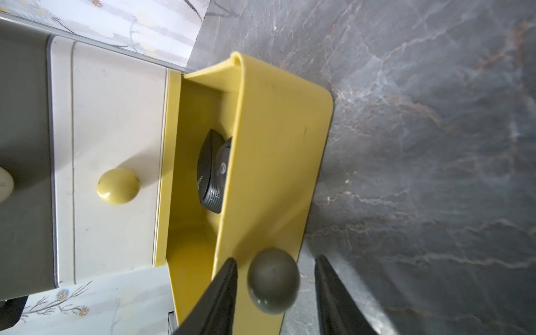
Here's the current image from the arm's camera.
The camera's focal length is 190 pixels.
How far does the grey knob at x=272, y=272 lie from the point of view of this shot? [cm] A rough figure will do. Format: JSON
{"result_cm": 9}

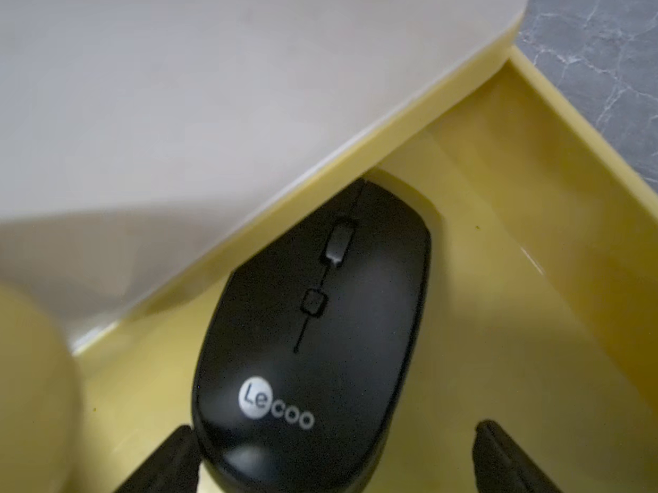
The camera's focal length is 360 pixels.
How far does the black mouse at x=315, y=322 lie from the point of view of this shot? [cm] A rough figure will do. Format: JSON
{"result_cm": 10}

